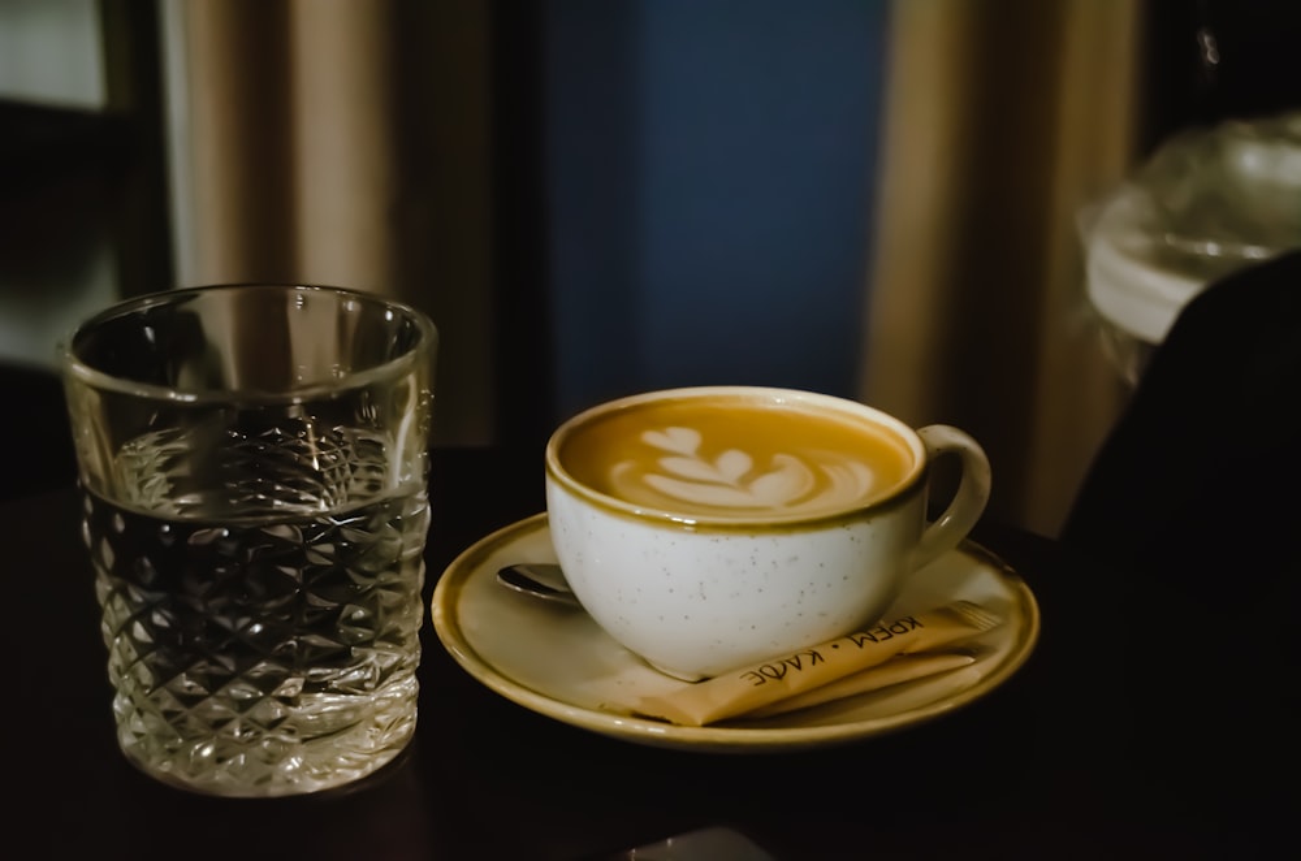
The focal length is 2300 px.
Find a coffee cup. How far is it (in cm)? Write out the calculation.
Position in the image: (748, 519)
Opposite edges: (553, 535), (986, 500)
Apparent size = √((986 − 553)² + (535 − 500)²) = 434 px
True size ≈ 10.7 cm
Depth = focal length × true size ÷ apparent size = 2300 × 10.7 ÷ 434 = 56.7 cm
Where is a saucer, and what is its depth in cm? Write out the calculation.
Position in the image: (619, 680)
Opposite edges: (442, 644), (1020, 665)
Apparent size = √((1020 − 442)² + (665 − 644)²) = 578 px
True size ≈ 14.4 cm
Depth = focal length × true size ÷ apparent size = 2300 × 14.4 ÷ 578 = 57.3 cm
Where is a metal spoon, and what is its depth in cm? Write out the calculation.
Position in the image: (537, 582)
Opposite edges: (498, 570), (576, 598)
Apparent size = √((576 − 498)² + (598 − 570)²) = 83 px
True size ≈ 2.2 cm
Depth = focal length × true size ÷ apparent size = 2300 × 2.2 ÷ 83 = 61.0 cm
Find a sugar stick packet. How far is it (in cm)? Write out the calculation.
Position in the image: (816, 666)
Opposite edges: (639, 713), (993, 614)
Apparent size = √((993 − 639)² + (713 − 614)²) = 368 px
True size ≈ 8.7 cm
Depth = focal length × true size ÷ apparent size = 2300 × 8.7 ÷ 368 = 54.4 cm
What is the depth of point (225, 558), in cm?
52.8
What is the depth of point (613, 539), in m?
0.55
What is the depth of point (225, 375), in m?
0.60
